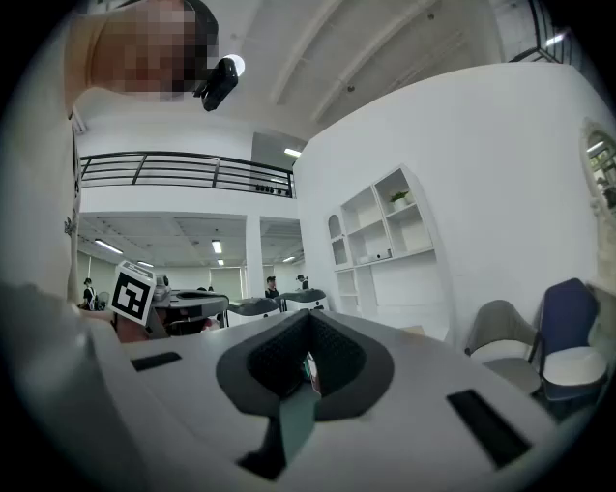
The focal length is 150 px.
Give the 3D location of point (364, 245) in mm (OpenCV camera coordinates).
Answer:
(594, -8, 1485)

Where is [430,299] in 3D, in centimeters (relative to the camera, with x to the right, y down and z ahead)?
(97.5, 43.3, 92.5)

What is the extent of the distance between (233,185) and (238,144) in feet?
4.798

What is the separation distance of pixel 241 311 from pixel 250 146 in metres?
3.850

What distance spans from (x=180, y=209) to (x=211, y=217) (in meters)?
0.529

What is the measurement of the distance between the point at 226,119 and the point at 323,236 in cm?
405.9

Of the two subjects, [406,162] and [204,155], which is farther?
[204,155]

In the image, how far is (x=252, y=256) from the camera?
2.236 metres

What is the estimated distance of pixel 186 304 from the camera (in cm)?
17.2

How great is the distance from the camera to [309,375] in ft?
4.087

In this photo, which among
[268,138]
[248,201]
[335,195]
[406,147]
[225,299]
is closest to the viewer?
[225,299]

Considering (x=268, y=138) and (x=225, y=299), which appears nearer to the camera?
(x=225, y=299)

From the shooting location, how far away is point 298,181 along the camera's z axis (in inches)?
112.39

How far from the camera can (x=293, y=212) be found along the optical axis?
2.816 metres

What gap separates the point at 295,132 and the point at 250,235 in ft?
11.579

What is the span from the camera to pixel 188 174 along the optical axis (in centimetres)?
208.7

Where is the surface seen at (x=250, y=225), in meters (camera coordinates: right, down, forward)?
(-0.952, -0.335, 2.325)

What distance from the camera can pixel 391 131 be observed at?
3.597 feet

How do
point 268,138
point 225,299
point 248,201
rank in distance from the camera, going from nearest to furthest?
point 225,299 < point 248,201 < point 268,138

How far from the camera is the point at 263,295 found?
2154mm

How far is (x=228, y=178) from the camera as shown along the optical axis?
252.6 centimetres

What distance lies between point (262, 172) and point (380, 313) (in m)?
3.274

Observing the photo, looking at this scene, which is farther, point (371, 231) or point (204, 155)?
point (204, 155)
